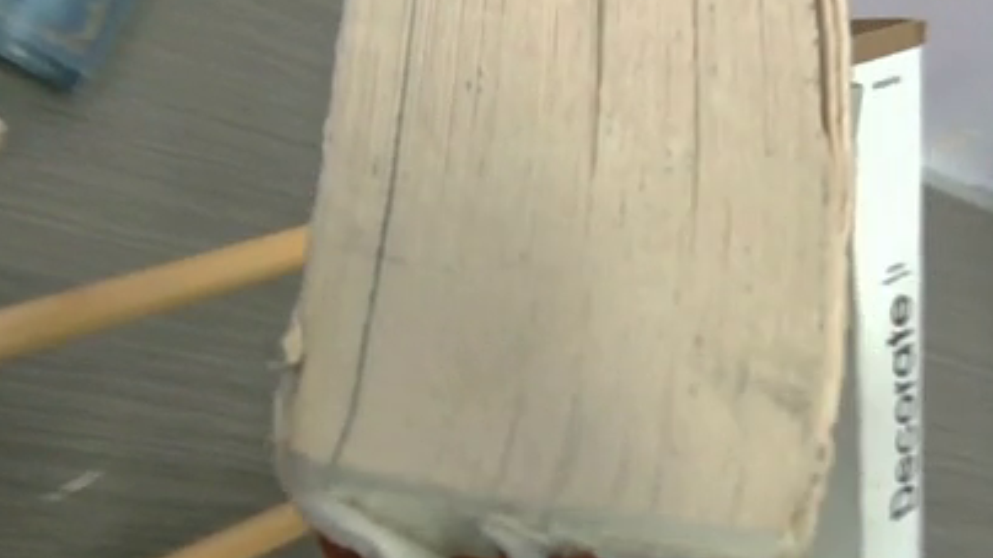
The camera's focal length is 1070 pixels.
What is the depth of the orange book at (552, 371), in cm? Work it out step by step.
Real size ≈ 2.9 cm
Opposite edges: (288, 338), (837, 407)
Size in the image = √((837 − 288)² + (407 − 338)²) = 553 px
Depth = focal length × real size / size in the image = 1070 × 2.9 / 553 = 5.6 cm
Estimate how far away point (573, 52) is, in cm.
6.2
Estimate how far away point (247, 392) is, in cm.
48.5
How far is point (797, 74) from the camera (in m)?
0.06
